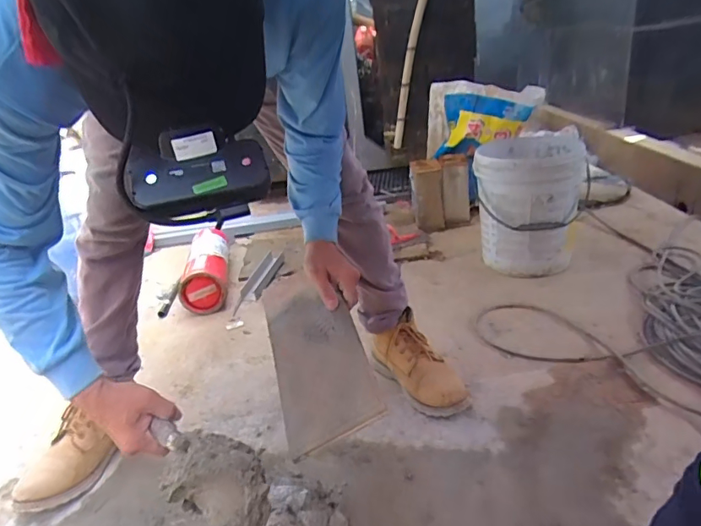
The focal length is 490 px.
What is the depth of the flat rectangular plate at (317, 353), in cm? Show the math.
Endpoints: (285, 277), (339, 437)
Real size ~ 24.4 cm
Size in the image = sqrt((339 - 285)**2 + (437 - 277)**2) = 169 px
Depth = focal length * real size / size in the image = 490 * 24.4 / 169 = 70.7 cm
